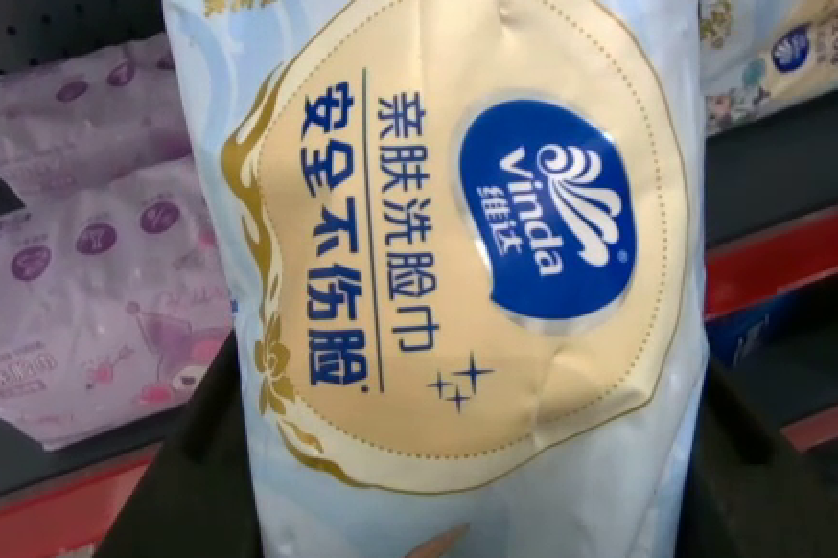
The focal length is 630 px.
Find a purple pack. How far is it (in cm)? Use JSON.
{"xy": [66, 323], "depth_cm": 28.0}
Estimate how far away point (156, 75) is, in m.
0.375
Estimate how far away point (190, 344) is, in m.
0.307
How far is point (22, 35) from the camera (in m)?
0.449
